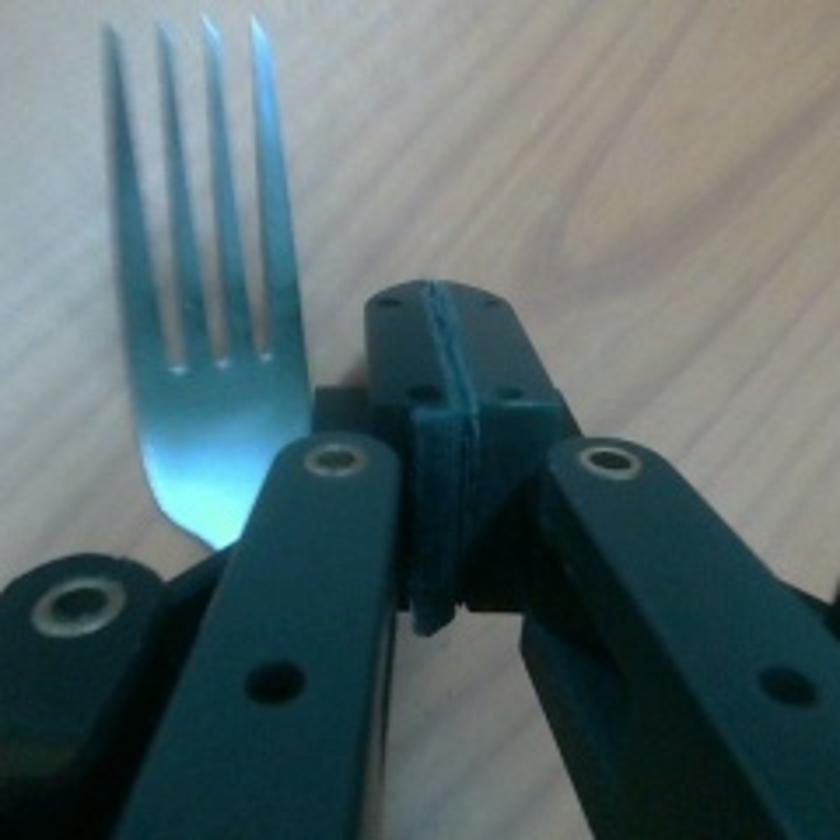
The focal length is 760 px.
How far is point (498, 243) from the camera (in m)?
0.120
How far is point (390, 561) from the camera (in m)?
0.066
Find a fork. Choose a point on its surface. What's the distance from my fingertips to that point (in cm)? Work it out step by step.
Where the fingertips would meet: pixel (411, 387), depth ≈ 10.8 cm
Fork: pixel (222, 400), depth ≈ 10.3 cm
Ahead = object depth - fingertip depth = 10.3 - 10.8 = -0.5 cm
Right of the fingertips ≈ -2.6 cm
Down from the fingertips ≈ 0.2 cm
Total distance = √(ahead² + right² + down²) = √((-0.5)² + (-2.6)² + 0.2²) = 2.7 cm
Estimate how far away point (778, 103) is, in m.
0.139
